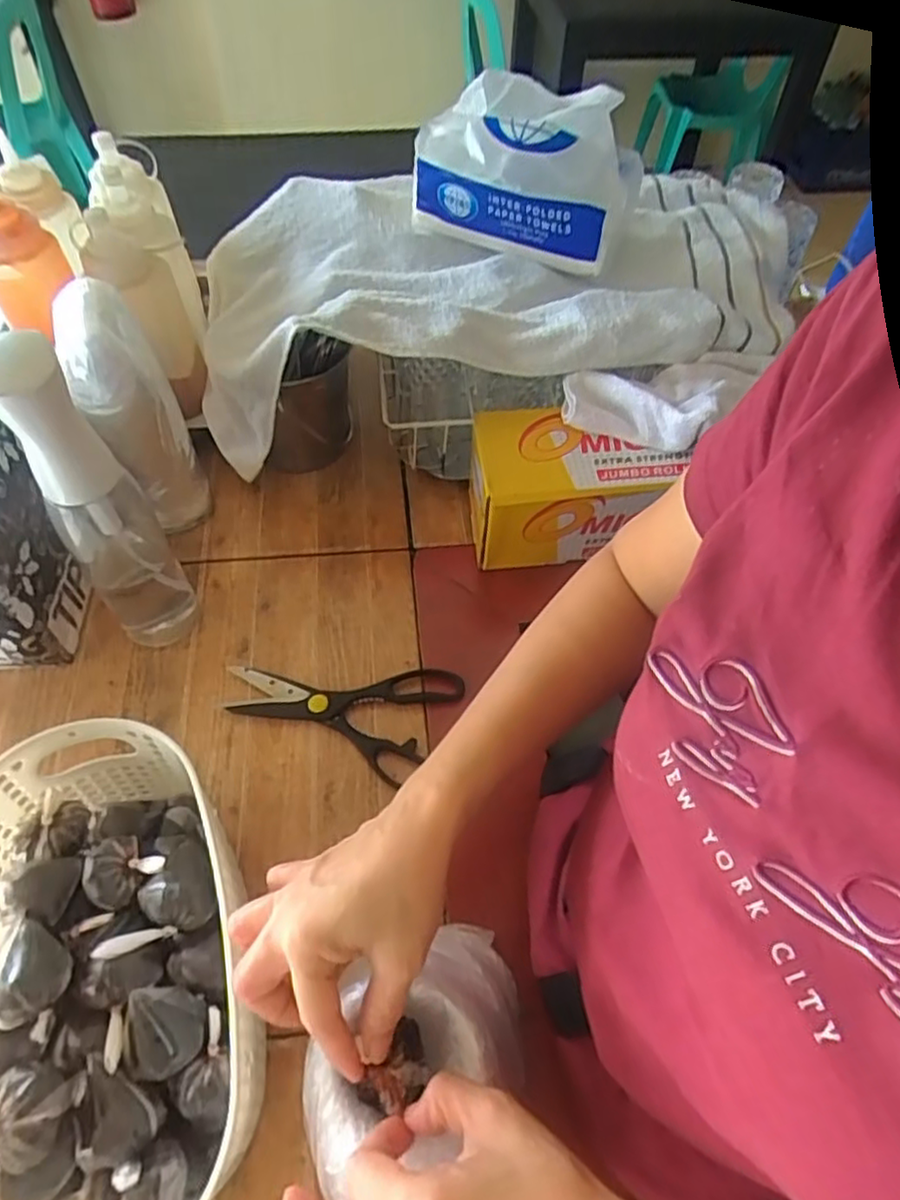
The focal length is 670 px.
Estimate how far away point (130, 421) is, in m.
0.56
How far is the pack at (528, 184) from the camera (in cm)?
62.2
